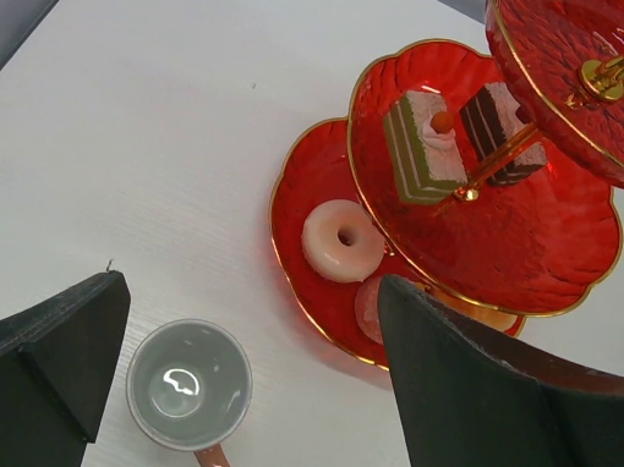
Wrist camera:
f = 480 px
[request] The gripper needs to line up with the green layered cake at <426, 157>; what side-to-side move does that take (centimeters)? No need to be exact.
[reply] right: 10 cm
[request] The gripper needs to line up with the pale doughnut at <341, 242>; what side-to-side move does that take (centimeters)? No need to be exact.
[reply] right: 6 cm
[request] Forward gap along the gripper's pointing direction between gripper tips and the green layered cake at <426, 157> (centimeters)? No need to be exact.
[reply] 13 cm
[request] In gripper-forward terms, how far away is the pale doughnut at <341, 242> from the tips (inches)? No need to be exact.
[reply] 6 in
